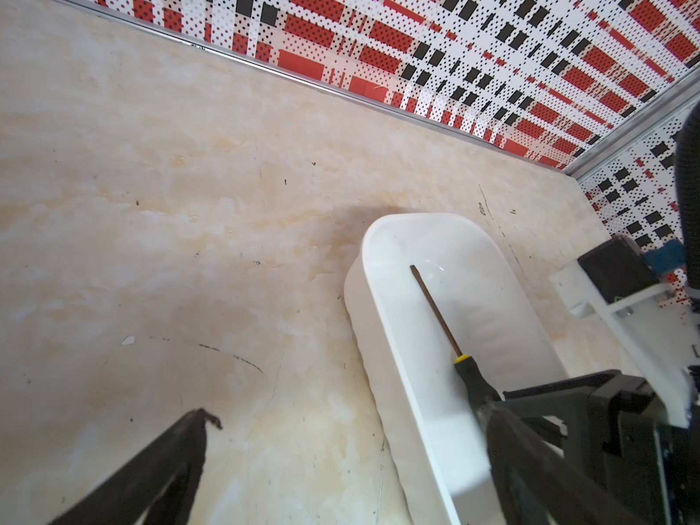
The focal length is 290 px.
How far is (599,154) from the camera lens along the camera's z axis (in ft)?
2.222

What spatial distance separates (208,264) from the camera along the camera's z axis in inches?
8.97

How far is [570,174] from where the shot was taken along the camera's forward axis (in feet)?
2.385

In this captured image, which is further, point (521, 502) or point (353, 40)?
point (353, 40)

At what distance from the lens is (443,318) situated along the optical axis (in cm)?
30.3

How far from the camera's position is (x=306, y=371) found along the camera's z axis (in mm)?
224

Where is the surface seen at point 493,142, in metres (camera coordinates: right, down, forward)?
(0.294, -0.230, 0.609)

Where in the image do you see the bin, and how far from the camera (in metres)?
[412, 409], 0.174 metres

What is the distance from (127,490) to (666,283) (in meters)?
0.249

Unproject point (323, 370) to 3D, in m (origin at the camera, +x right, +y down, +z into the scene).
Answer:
(-0.021, 0.079, 0.230)

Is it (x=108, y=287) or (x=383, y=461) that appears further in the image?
(x=383, y=461)

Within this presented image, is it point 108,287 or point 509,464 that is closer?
point 509,464

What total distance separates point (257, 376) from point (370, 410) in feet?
0.298

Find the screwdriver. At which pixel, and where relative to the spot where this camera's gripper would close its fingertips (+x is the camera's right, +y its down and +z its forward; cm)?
(438,313), offset (9.3, -0.2, 20.8)

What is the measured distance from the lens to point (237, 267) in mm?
237

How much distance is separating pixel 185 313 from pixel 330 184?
0.193 meters

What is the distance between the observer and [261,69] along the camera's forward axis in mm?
371

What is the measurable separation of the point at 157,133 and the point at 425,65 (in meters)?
0.405

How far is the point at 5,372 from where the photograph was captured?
0.501 feet
